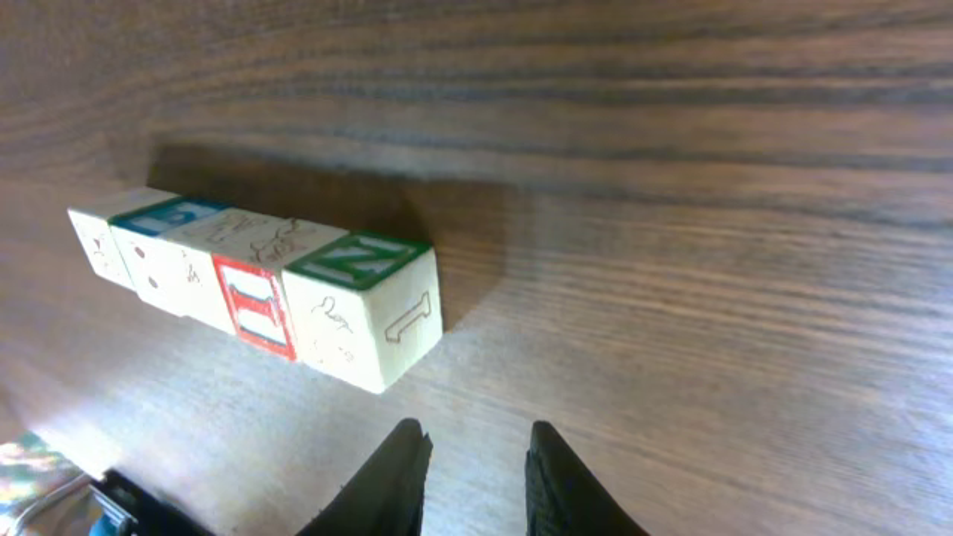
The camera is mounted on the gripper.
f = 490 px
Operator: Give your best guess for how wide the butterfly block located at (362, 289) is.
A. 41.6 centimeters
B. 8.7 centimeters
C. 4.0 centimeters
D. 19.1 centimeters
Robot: C
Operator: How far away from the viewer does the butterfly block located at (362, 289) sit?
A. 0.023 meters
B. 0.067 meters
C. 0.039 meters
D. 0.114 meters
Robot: D
